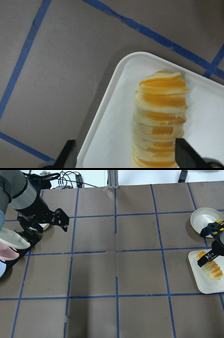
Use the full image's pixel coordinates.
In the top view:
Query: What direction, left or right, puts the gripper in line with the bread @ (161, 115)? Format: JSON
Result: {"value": "right"}
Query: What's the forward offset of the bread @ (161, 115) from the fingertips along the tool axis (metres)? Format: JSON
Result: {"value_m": 0.032}
